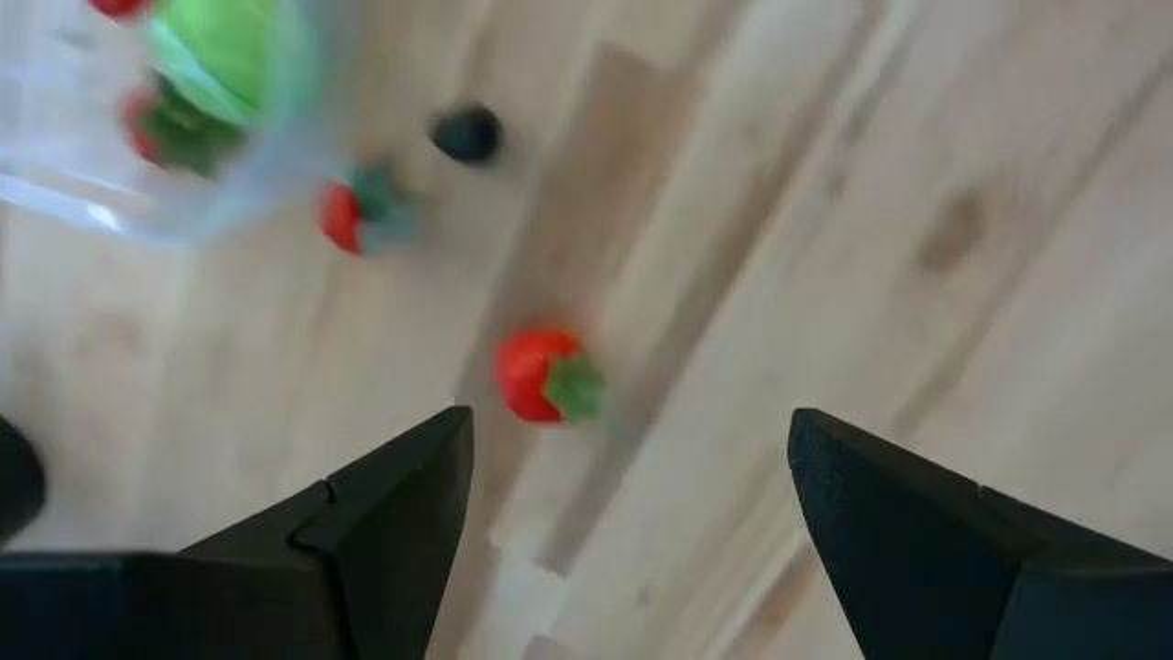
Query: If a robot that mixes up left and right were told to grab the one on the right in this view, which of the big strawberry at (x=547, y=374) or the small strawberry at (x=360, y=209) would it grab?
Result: the small strawberry
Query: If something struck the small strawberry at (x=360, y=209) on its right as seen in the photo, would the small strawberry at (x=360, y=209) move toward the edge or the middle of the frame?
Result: the edge
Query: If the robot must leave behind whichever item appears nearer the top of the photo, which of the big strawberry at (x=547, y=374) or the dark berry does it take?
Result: the big strawberry
